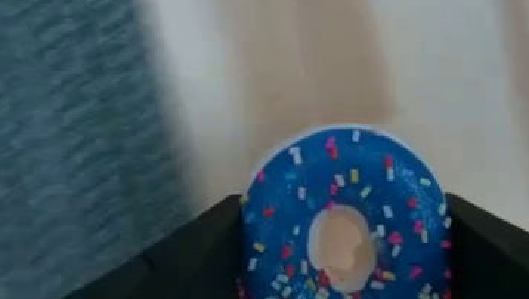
camera depth of the blue donut @ (344, 250) (centimetres) = 9
Euclidean pixel (175, 34)–the blue donut @ (344, 250) (centimetres) = 7
pixel (442, 33) depth (centimetres) = 12
pixel (88, 71) distance to camera (centimetres) = 12
pixel (510, 10) camera depth (centimetres) = 12
pixel (150, 68) range from camera (centimetres) = 12
range to pixel (175, 34) (centimetres) = 12
